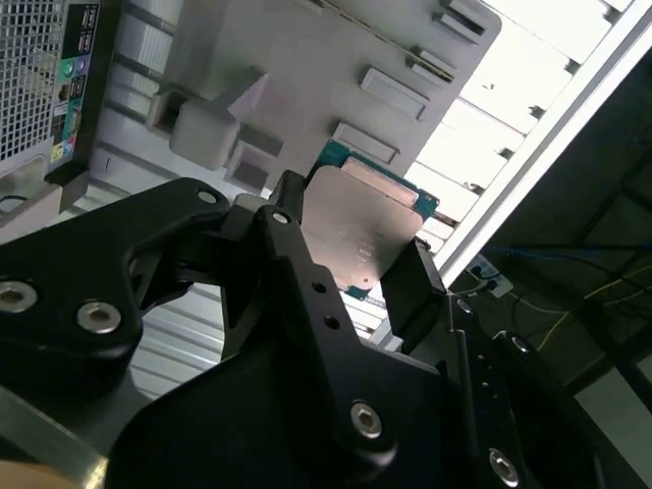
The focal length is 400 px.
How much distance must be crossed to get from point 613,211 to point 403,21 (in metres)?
1.275

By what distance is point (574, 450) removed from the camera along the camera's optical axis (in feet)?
0.279

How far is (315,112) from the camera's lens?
333mm

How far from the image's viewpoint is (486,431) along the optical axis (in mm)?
72

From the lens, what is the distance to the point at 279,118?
1.106ft

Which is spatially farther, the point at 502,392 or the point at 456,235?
the point at 456,235

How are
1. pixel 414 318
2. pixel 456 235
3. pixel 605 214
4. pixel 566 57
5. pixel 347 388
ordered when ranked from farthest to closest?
pixel 605 214
pixel 456 235
pixel 566 57
pixel 414 318
pixel 347 388

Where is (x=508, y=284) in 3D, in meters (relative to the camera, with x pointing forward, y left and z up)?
(1.391, -0.639, -0.147)

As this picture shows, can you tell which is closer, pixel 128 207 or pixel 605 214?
pixel 128 207

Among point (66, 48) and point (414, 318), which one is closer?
point (414, 318)

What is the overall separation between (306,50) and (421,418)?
29.7 centimetres

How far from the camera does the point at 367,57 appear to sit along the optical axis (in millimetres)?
310

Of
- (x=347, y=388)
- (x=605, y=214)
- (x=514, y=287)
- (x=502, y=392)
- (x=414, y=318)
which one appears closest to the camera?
(x=347, y=388)

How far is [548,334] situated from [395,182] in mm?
1661

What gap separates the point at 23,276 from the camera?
0.060 metres

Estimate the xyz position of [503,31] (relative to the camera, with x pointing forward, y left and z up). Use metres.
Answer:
(0.304, -0.137, 0.161)

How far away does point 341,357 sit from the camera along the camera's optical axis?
0.229ft

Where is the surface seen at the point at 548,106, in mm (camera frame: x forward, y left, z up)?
(332, -186, 113)

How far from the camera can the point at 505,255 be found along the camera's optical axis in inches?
52.34

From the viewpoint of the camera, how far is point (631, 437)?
4.851 feet

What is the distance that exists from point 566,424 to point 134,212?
4.16 inches

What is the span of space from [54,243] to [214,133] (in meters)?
0.148

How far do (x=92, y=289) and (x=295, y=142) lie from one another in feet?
0.980
